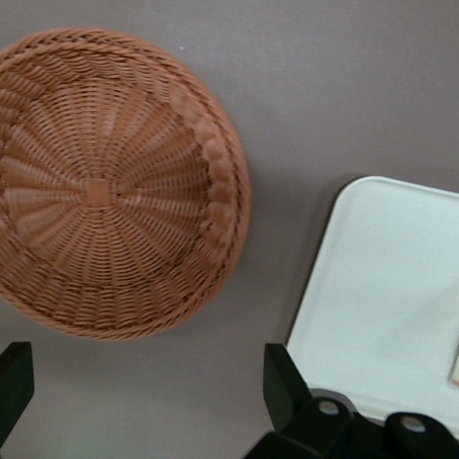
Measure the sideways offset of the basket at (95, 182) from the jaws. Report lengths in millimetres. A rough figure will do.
Around 72 millimeters to the left.
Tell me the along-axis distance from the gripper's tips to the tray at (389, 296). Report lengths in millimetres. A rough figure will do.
The tray at (389, 296): 235 millimeters.
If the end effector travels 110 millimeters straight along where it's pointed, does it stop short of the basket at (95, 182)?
Yes
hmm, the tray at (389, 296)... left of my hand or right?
Hmm, right.
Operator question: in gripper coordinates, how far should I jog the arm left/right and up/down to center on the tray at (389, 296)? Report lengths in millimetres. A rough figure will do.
Shift 232 millimeters to the right and 66 millimeters down.
